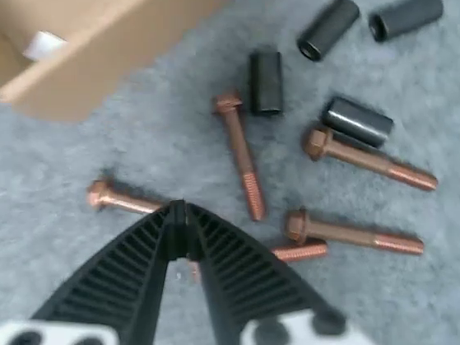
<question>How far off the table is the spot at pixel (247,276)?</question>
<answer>Its height is 12.3 cm.</answer>
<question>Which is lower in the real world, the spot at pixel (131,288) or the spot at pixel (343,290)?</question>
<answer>The spot at pixel (343,290) is lower.</answer>
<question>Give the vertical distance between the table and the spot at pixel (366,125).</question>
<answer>It's 1.6 cm up.</answer>
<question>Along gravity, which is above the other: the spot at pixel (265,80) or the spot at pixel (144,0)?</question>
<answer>The spot at pixel (144,0) is higher.</answer>
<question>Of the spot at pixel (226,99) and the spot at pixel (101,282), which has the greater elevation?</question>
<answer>The spot at pixel (101,282) is higher.</answer>
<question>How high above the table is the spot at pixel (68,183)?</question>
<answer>It's 0.0 cm up.</answer>
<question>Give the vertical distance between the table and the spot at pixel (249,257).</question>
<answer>It's 11.7 cm up.</answer>
